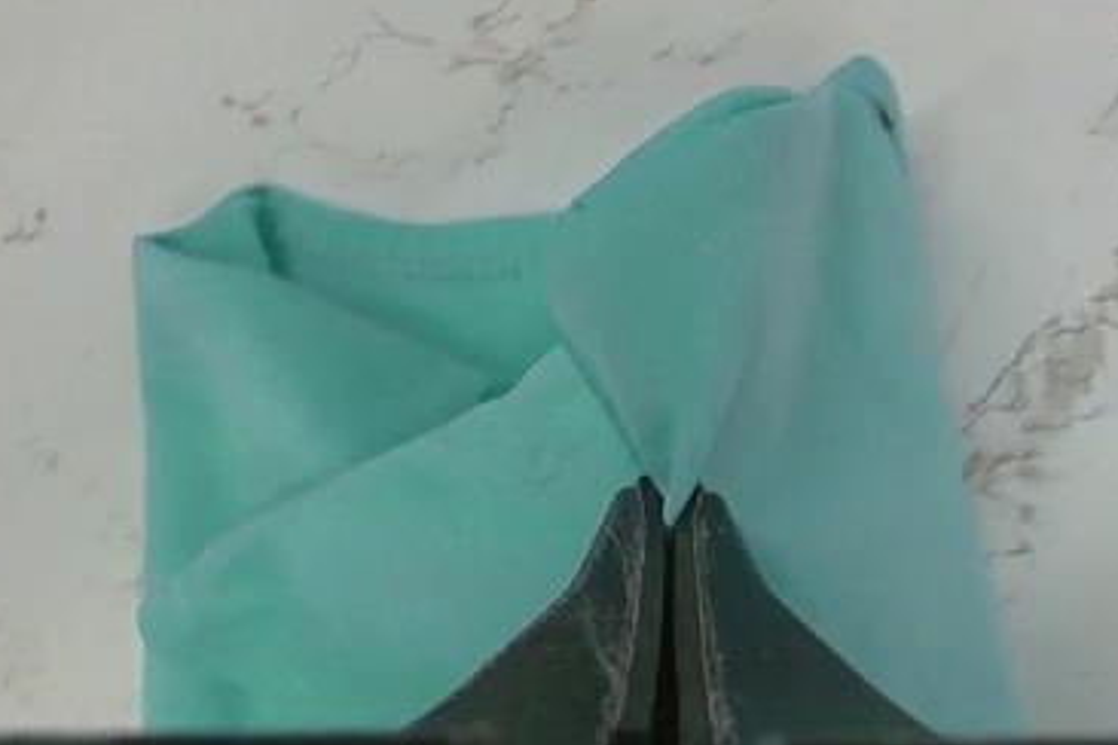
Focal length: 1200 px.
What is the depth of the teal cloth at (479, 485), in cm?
25.5
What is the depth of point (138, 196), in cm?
28.0
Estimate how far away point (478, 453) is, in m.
0.24
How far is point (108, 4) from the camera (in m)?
0.29
